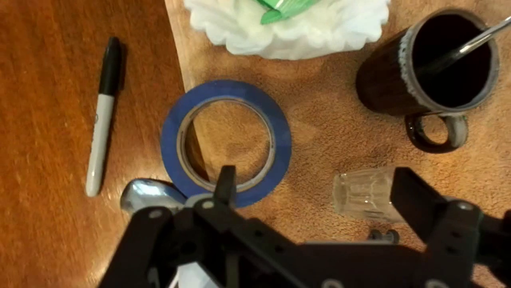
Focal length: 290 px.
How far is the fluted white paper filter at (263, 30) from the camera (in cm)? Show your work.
Physical span ≈ 14.2 cm
Edges: (196, 30), (381, 30)
Span in pixels = 381 - 196 = 185 px
Distance = focal length × physical span / span in pixels = 290 × 14.2 / 185 = 22.3 cm
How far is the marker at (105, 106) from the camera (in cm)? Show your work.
Physical span ≈ 13.5 cm
Edges: (93, 196), (115, 37)
Span in pixels = √((115 - 93)² + (196 - 37)²) = 161 px
Distance = focal length × physical span / span in pixels = 290 × 13.5 / 161 = 24.3 cm
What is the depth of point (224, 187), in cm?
13.2
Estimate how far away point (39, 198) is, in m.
0.244
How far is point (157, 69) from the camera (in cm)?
26.0
